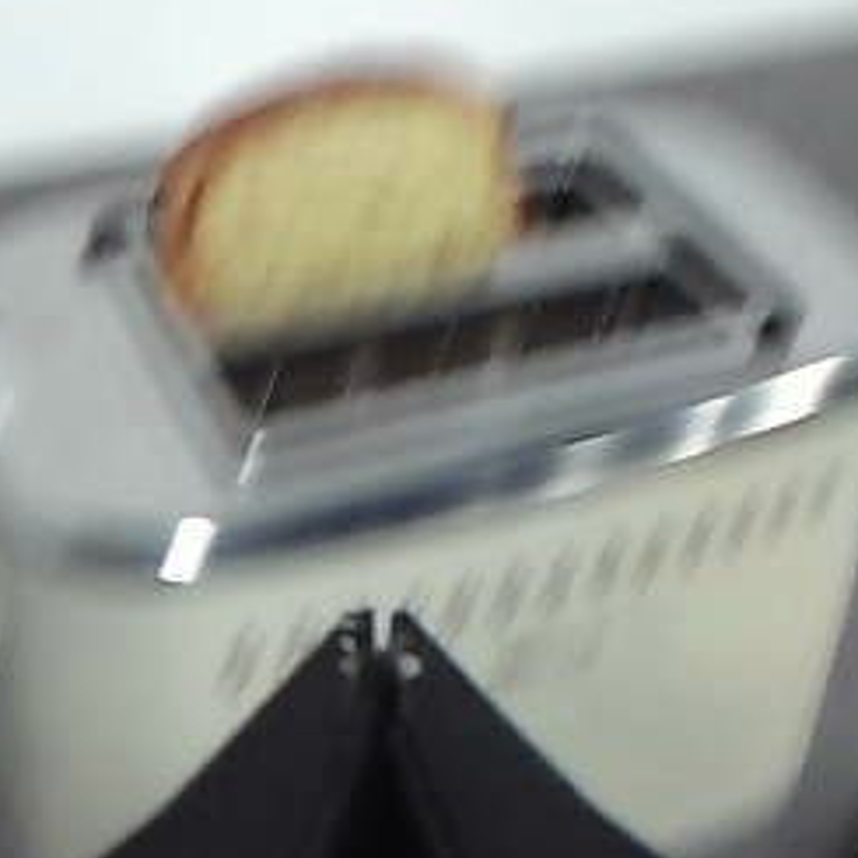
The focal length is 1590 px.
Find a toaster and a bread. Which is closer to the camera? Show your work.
Toaster: at (604, 464), depth ≈ 37.4 cm
Bread: at (355, 194), depth ≈ 43.3 cm
Depths: 37.4 < 43.3
Closer: toaster
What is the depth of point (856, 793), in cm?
51.9
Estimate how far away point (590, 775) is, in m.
0.44
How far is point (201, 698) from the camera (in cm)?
36.3
